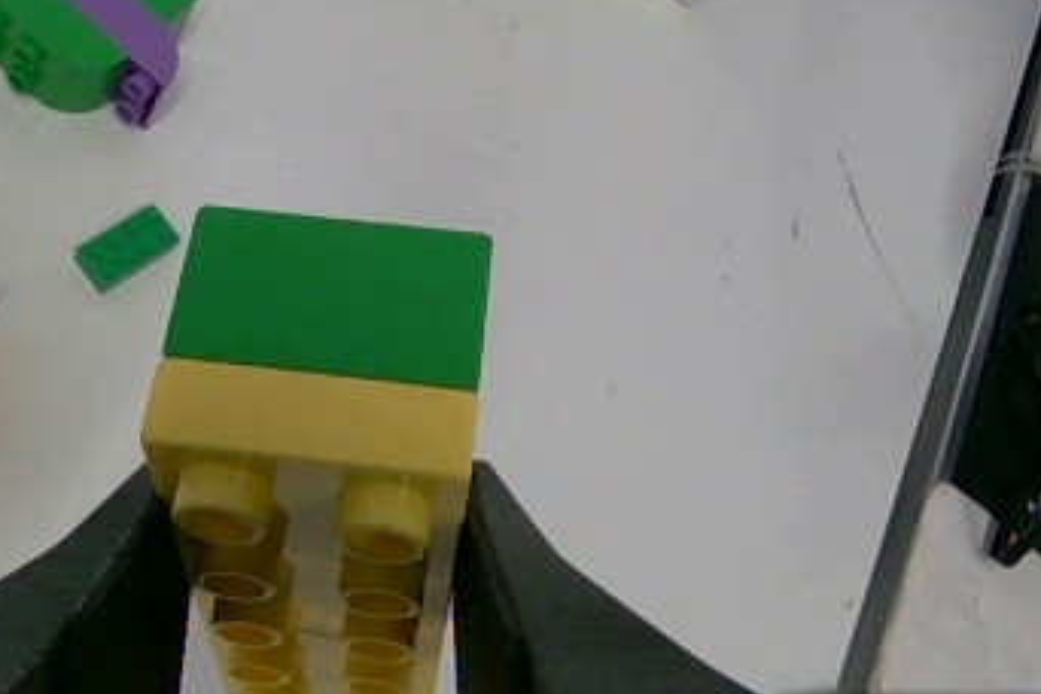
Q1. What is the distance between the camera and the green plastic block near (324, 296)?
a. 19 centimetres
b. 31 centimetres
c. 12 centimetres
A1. c

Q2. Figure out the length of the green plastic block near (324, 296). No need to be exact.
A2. 3 centimetres.

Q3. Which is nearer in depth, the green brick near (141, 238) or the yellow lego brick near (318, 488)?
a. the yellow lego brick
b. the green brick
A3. a

